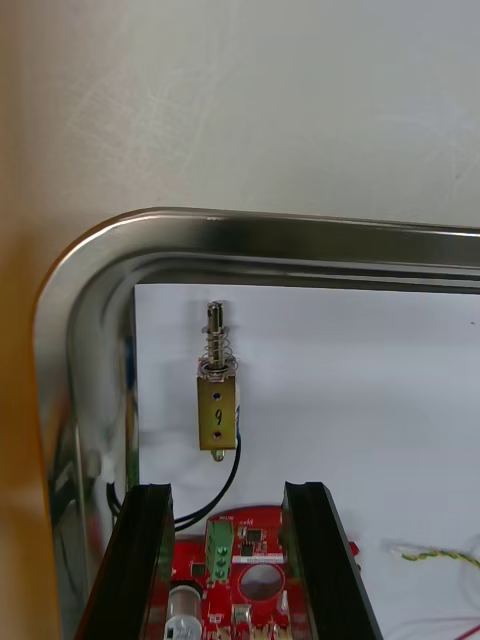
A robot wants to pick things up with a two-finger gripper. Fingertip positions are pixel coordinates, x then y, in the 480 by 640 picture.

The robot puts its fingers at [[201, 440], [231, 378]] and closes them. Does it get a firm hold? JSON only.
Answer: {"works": false, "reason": "finger_hits_object"}

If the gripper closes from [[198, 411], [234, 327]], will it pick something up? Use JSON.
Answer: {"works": false, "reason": "too_narrow"}

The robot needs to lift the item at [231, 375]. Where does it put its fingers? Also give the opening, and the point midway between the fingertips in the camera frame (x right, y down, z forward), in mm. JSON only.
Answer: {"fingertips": [[166, 372], [264, 369]], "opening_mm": 35, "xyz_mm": [-5, 22, 143]}

